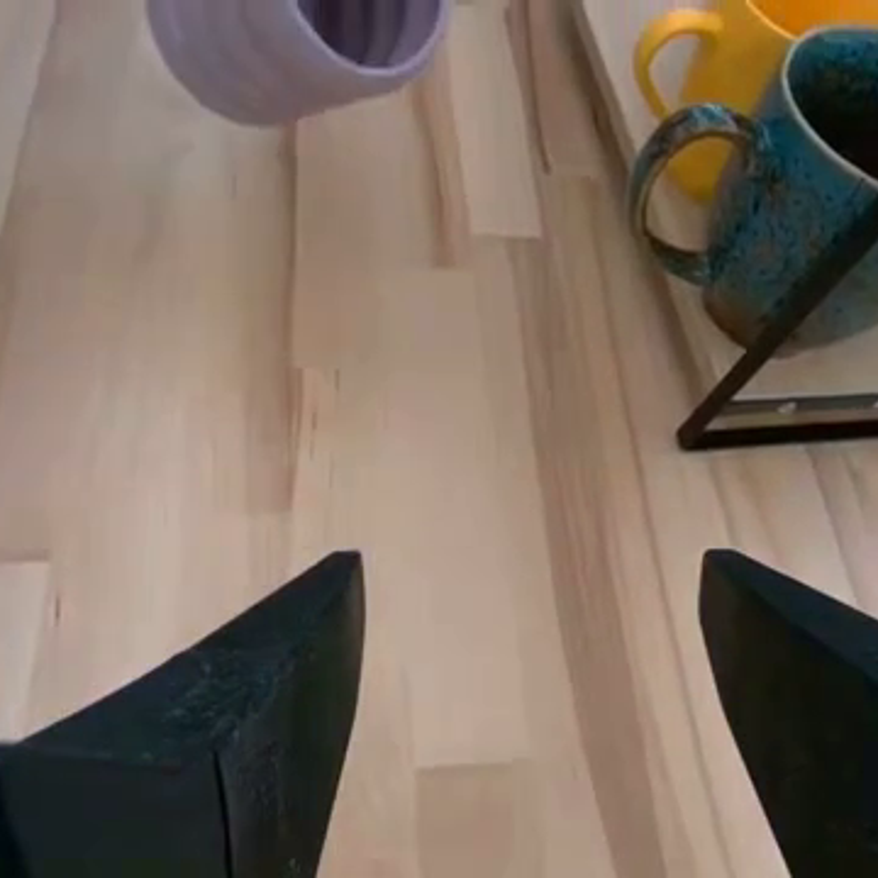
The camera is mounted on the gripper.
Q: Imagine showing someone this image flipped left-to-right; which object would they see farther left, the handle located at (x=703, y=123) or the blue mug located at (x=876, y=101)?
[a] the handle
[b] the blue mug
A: b
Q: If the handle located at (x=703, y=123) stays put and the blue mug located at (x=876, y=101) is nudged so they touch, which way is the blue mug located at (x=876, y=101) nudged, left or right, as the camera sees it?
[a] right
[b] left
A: b
